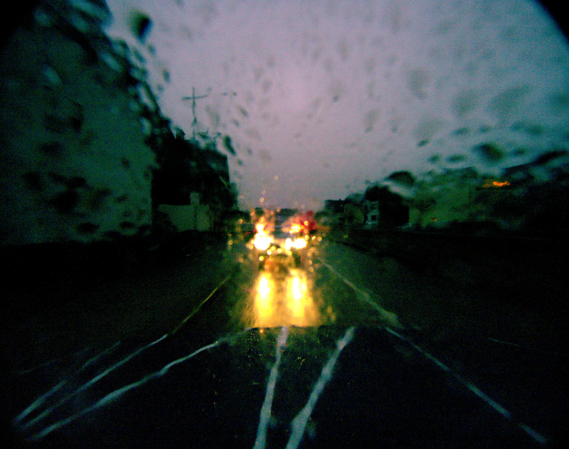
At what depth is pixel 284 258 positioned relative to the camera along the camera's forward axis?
8411 mm

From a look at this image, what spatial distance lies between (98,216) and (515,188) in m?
39.7

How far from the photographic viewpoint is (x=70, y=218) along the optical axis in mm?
7292

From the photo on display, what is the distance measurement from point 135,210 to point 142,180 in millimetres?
1744

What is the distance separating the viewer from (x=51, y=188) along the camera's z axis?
6.73m

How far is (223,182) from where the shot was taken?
2506 cm

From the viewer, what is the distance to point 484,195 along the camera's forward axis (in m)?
24.0

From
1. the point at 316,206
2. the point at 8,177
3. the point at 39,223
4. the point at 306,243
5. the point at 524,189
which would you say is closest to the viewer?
the point at 8,177

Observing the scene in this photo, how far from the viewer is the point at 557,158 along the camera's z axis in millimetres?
20286

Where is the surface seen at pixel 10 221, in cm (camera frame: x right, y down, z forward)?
(-788, -14, 572)

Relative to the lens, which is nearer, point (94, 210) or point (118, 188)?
point (94, 210)

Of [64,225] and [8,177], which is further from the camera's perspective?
[64,225]

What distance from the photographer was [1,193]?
5534 millimetres

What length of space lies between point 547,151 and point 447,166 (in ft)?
27.1

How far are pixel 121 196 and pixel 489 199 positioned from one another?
35078mm

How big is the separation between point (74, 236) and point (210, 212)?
40.6 feet

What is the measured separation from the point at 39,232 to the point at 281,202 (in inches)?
312

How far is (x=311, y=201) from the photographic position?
18.7m

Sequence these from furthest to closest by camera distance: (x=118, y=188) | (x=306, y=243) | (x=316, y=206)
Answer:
(x=316, y=206)
(x=306, y=243)
(x=118, y=188)

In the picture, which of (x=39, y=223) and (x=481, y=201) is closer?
(x=39, y=223)

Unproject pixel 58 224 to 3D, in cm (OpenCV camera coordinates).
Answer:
(-785, -8, 691)

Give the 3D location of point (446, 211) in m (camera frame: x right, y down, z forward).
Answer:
(22.32, -2.14, 27.78)

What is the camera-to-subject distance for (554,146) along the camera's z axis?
19.9 metres
